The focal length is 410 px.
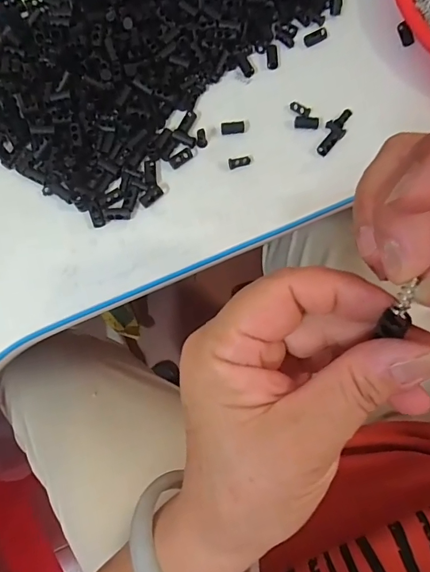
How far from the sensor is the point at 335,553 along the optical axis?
237 millimetres

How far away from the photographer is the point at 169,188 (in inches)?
12.20

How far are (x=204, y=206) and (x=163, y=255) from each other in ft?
0.158

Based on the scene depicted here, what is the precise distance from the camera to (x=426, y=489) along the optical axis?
269mm

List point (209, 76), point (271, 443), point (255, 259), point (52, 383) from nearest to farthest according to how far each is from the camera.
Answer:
point (271, 443), point (255, 259), point (209, 76), point (52, 383)

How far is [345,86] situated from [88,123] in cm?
20.7

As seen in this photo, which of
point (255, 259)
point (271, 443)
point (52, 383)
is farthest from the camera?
point (52, 383)

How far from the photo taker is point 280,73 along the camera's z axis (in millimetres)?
336

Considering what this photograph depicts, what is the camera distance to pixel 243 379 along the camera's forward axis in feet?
0.464

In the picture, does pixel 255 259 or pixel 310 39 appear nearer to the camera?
pixel 255 259

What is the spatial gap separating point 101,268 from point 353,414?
215 millimetres

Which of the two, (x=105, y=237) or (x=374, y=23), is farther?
(x=374, y=23)

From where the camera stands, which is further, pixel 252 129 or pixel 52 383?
pixel 52 383

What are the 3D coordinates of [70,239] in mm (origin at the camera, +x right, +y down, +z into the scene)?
(-106, -35, 301)

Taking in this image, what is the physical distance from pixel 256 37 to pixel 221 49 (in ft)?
0.123

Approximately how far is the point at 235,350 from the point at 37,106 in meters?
0.273

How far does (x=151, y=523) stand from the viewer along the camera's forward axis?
0.606 feet

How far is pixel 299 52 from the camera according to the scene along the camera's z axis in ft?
1.116

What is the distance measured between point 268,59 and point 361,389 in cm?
29.9

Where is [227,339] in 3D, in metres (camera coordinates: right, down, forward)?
(0.004, 0.019, 0.144)

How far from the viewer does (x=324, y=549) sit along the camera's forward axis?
0.242m

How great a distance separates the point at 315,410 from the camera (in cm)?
13.5

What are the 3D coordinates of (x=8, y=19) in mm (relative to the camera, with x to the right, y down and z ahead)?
(-169, -219, 331)
